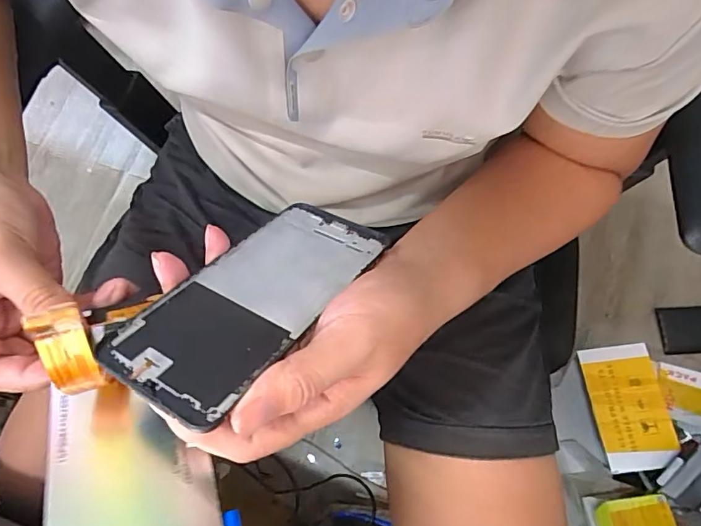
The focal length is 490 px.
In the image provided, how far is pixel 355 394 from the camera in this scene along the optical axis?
9.64 inches

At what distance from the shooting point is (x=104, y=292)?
0.931ft

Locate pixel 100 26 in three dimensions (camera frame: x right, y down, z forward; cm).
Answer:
(-17.7, -16.8, 34.2)

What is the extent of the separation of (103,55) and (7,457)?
0.44 metres

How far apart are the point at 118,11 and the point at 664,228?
3.404 feet

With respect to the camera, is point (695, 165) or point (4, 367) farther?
point (695, 165)

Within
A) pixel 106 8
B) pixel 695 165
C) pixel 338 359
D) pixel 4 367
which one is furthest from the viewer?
pixel 695 165

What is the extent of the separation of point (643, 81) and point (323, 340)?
244 mm

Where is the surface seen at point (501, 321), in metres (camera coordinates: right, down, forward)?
(0.125, 0.049, 0.415)

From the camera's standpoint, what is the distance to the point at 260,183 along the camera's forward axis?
41.1cm

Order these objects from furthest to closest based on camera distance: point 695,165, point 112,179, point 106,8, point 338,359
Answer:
point 112,179 > point 695,165 > point 106,8 > point 338,359

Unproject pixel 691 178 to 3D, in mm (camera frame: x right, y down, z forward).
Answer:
(259, -64, 384)

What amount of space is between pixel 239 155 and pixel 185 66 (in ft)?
0.30

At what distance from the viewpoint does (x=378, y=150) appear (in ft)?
1.15

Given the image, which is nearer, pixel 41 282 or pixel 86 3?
pixel 41 282

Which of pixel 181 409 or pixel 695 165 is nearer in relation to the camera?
pixel 181 409

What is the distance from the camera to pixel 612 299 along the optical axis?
0.99m

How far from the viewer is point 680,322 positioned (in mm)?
953

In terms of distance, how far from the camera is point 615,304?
3.230ft

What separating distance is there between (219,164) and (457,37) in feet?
0.84

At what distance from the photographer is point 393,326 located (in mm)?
243

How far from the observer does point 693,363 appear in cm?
93.3

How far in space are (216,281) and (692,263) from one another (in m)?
1.05
